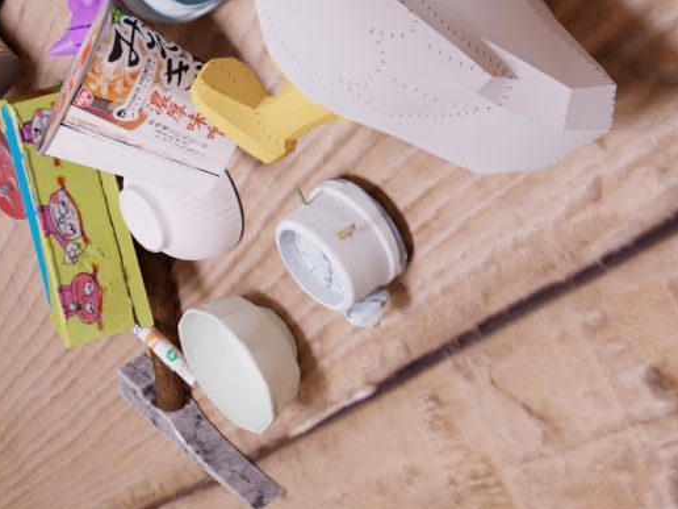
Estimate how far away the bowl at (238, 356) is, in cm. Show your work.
Endpoints: (240, 296), (241, 429)
Actual size ~ 11.1 cm
Size in pixels = sqrt((241 - 240)**2 + (429 - 296)**2) = 133 px
Focal length ~ 1210 px
Depth = focal length * actual size / size in pixels = 1210 * 11.1 / 133 = 101.0 cm
